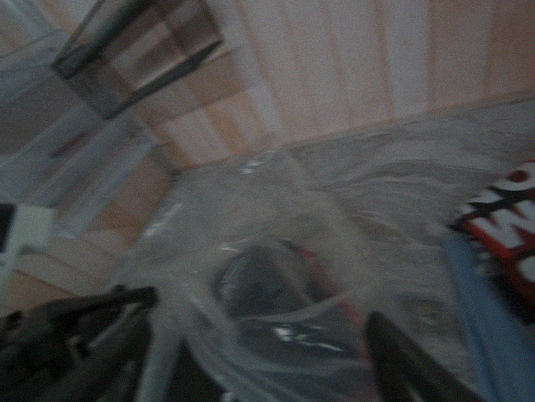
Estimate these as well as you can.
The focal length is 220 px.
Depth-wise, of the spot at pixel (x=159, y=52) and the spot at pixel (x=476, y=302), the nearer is the spot at pixel (x=476, y=302).
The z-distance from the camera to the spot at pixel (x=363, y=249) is 31.3 cm.
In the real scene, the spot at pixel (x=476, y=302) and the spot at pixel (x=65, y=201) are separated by 77.7 cm, point to point.
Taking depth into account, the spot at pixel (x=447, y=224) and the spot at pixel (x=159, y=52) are 61.9 cm apart.
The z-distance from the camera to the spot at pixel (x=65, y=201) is 53.9 cm.
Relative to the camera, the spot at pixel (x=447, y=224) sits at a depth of 29.2 cm.
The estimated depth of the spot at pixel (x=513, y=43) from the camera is 33.7 cm.
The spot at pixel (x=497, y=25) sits 33.0 cm from the camera.
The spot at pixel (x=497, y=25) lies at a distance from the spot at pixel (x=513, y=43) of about 3.5 cm.
